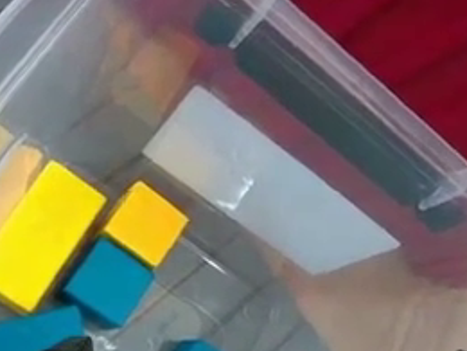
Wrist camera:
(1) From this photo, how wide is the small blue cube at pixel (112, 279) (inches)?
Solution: 1.3 inches
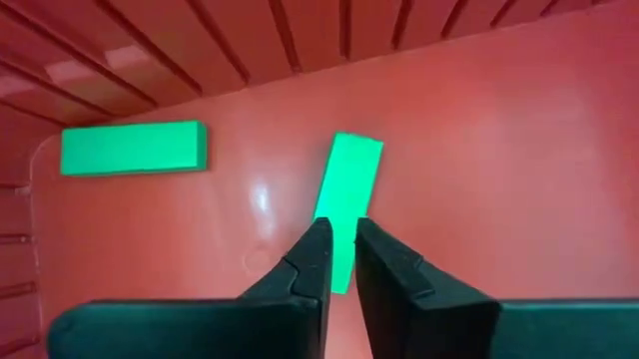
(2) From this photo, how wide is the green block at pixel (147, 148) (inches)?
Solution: 1.1 inches
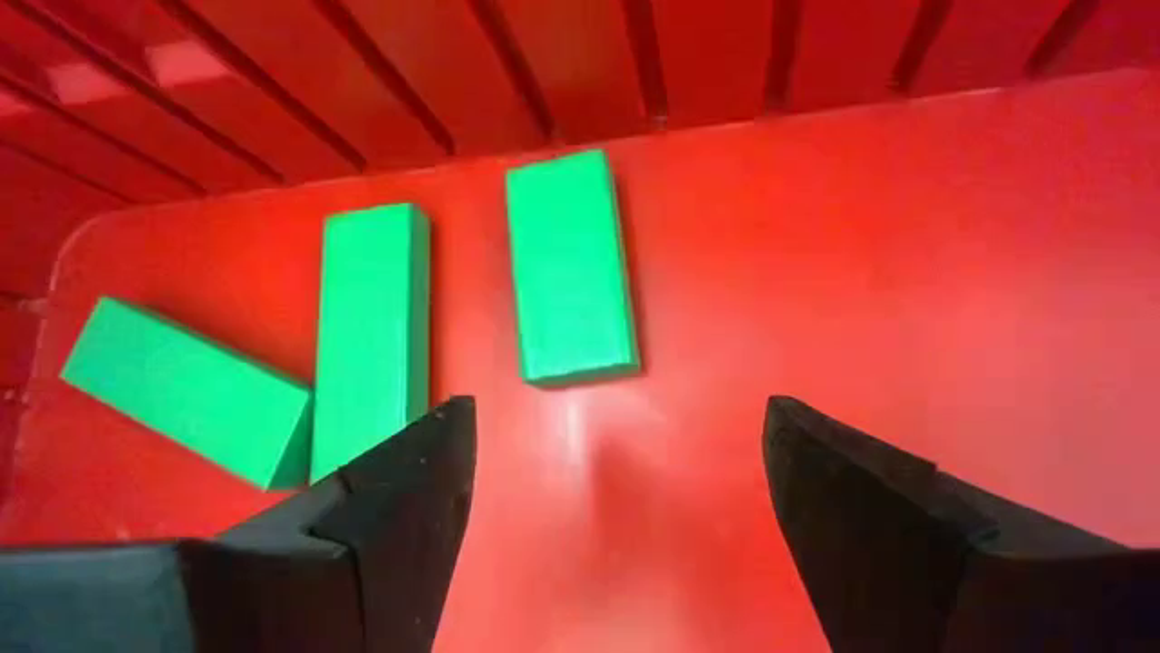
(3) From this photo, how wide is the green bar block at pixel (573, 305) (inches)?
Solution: 1.2 inches
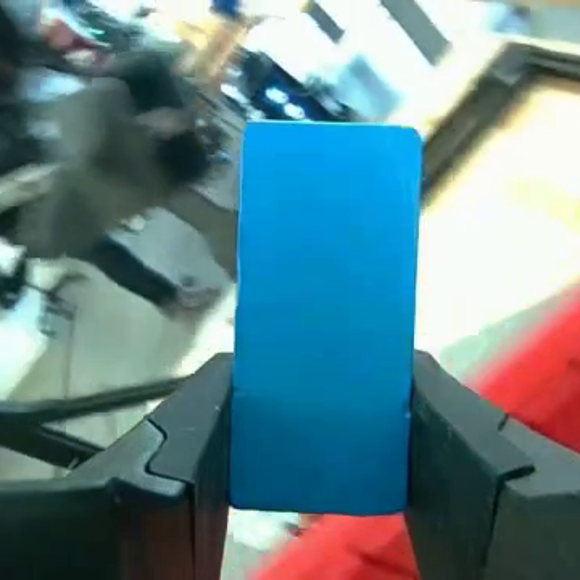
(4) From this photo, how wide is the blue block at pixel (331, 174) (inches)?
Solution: 1.1 inches
